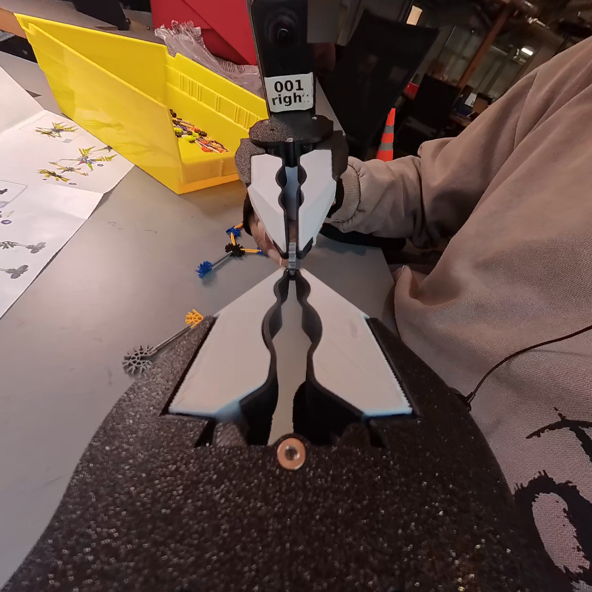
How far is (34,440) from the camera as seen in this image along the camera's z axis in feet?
0.46

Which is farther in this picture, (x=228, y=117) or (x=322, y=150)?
(x=228, y=117)

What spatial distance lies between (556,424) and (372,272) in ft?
0.78

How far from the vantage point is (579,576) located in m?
0.13

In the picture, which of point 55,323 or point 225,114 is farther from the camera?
point 225,114

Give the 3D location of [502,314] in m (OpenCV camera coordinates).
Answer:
(0.156, 0.014, 0.187)

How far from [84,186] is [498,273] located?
0.43 meters

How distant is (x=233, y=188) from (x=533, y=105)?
367 millimetres

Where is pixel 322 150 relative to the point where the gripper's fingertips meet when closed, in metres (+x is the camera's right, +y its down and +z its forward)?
(0.020, -0.100, 0.043)

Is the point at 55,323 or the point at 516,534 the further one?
the point at 55,323

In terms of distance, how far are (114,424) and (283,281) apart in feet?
0.26

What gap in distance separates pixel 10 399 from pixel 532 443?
319 millimetres

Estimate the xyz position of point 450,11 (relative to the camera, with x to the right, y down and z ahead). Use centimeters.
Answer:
(257.8, -472.7, 413.3)

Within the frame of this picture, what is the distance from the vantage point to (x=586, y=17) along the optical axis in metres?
3.61

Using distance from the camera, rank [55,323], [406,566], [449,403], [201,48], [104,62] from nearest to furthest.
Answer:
1. [406,566]
2. [449,403]
3. [55,323]
4. [104,62]
5. [201,48]

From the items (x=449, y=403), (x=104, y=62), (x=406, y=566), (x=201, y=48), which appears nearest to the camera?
(x=406, y=566)

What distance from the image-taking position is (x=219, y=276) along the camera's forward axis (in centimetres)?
26.2

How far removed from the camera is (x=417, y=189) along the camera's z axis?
36.3 centimetres

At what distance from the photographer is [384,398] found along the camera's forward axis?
0.222 ft

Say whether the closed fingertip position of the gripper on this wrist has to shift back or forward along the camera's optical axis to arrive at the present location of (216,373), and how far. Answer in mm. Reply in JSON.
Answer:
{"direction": "back", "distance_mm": 79}

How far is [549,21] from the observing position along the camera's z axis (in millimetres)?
3972

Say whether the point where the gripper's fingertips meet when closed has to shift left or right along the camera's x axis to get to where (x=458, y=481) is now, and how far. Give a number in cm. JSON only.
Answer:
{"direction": "right", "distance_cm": 3.3}

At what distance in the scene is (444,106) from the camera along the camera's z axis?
2652 mm

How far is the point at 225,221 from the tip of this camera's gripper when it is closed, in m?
0.22

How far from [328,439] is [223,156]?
35.0cm

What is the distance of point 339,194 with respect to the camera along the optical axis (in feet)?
0.68

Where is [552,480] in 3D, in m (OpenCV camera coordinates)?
(0.149, 0.108, 0.145)
